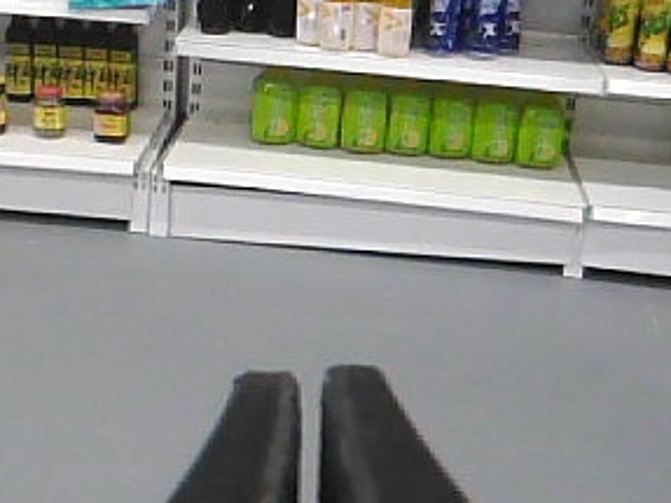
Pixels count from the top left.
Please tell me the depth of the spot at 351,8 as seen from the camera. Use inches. ~92.1 in.
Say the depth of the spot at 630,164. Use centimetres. ~264.2 cm.
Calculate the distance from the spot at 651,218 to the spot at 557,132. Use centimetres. ~28.5 cm.
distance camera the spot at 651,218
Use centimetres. ~239.2 cm.
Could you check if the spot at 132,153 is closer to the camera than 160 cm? No.
